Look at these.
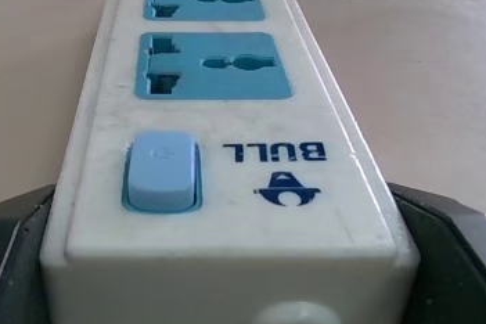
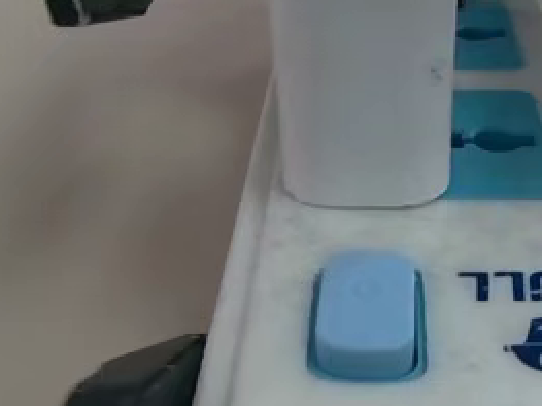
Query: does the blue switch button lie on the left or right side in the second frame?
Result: Right
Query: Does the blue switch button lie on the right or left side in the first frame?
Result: Left
